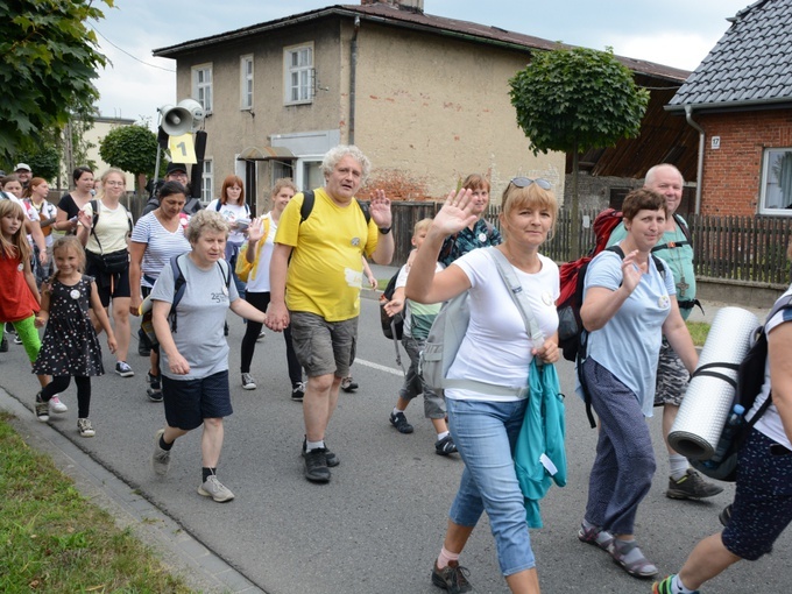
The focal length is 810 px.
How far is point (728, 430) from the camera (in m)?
2.98
